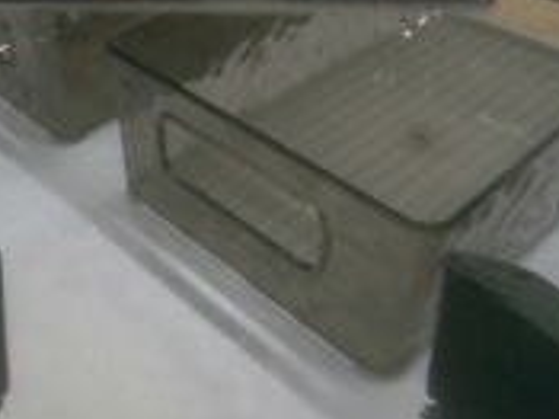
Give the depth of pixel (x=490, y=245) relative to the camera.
0.251 meters
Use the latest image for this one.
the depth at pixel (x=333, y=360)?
0.260 meters
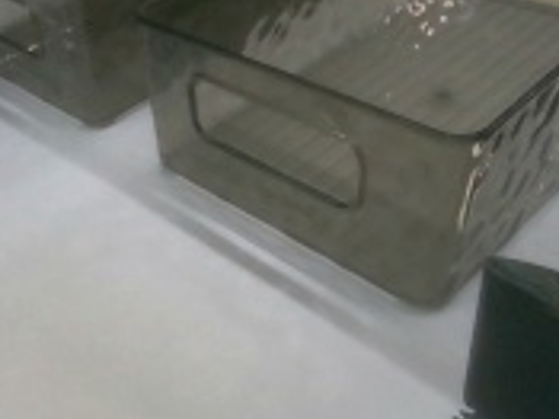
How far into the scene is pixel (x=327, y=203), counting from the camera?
0.264 meters
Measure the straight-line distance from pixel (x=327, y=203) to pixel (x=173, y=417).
0.096 meters
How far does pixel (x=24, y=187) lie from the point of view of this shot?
0.323 meters
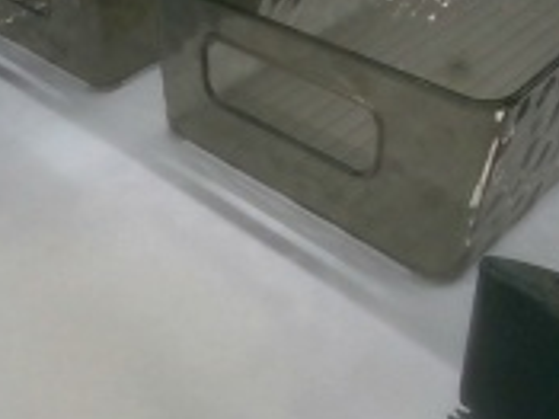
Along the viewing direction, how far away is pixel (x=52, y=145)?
0.319 meters
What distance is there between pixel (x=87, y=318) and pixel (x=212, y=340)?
0.046 meters
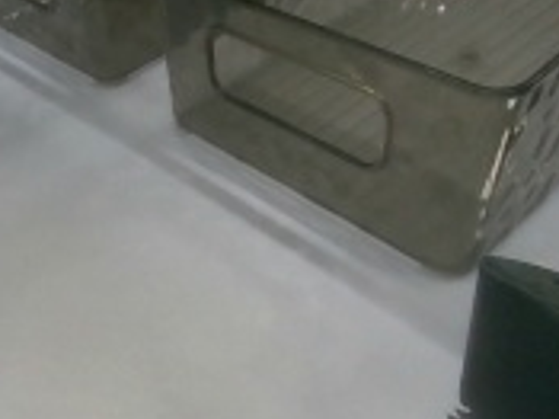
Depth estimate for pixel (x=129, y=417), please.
0.210 meters
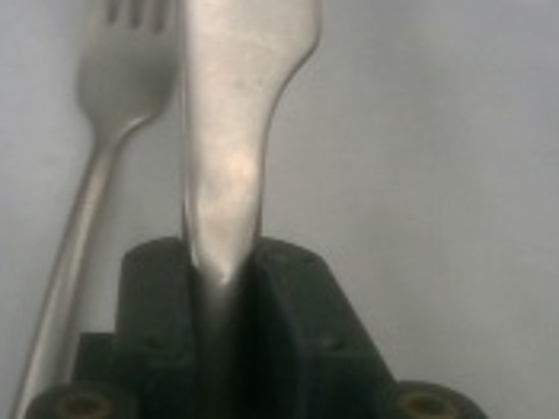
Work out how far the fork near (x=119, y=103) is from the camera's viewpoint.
0.161 meters
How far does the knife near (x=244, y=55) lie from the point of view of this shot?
0.099 meters
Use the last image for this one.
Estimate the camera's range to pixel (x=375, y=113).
0.168 meters
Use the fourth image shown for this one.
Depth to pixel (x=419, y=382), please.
0.224 meters
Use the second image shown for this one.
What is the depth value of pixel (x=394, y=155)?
0.231 meters
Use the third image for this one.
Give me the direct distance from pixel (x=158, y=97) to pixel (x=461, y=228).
0.172 meters
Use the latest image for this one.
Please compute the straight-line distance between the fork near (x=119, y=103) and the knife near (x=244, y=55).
0.071 meters
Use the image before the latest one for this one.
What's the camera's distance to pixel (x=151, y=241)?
0.269 meters
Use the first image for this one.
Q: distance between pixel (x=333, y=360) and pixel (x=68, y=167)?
0.161 meters
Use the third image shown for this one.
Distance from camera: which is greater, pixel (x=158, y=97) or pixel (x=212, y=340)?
pixel (x=158, y=97)
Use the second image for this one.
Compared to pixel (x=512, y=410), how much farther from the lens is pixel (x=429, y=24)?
0.338 meters
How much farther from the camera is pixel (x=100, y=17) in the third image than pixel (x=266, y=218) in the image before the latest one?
0.049 meters
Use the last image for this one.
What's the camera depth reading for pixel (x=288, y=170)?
0.162 meters
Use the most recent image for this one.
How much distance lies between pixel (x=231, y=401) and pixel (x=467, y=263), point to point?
0.086 meters
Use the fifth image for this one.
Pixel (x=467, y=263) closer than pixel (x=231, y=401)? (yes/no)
no
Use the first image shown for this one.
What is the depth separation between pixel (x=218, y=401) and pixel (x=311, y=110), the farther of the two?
0.129 meters
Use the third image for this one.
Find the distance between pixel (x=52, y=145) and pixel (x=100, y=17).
0.066 meters
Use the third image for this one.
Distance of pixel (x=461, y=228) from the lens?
0.242 meters
